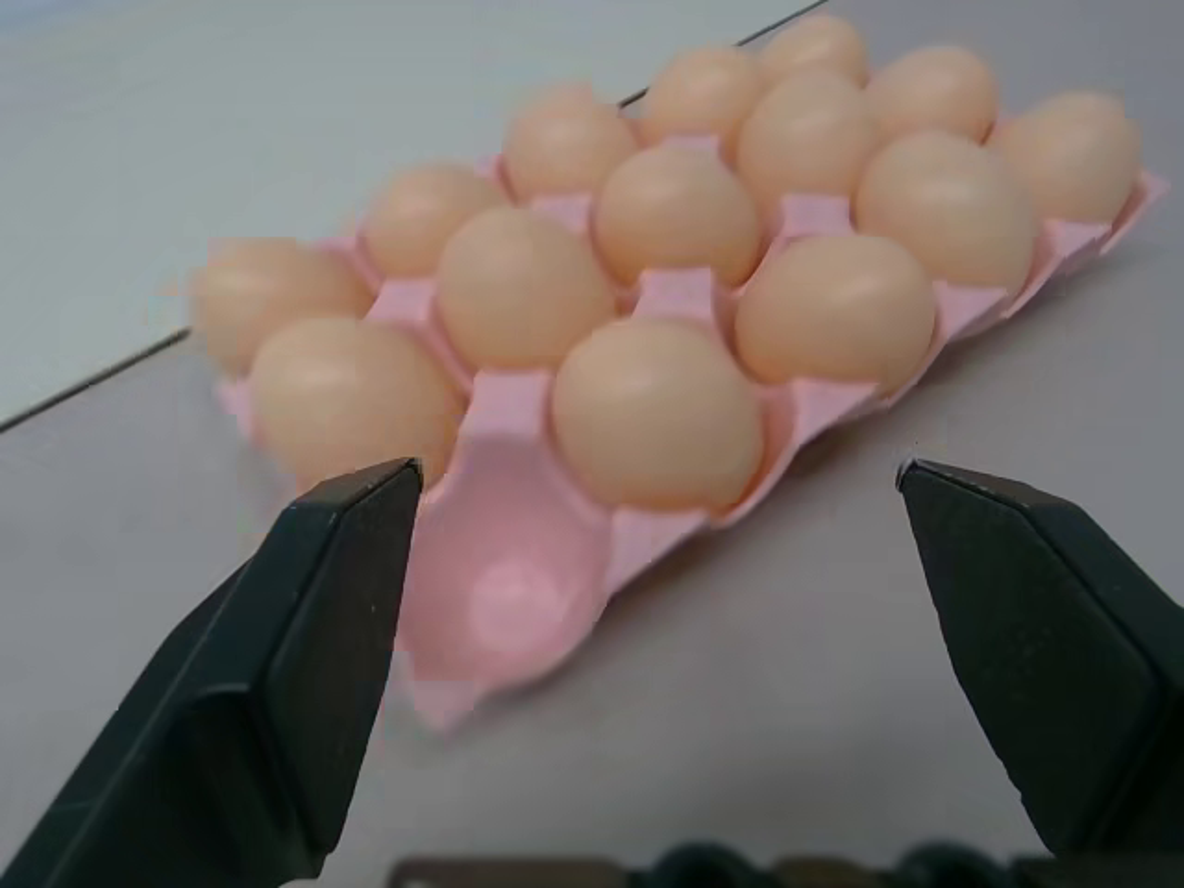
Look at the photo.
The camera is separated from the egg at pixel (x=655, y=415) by 13.3 cm.
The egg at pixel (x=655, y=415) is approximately 4.1 cm in width.
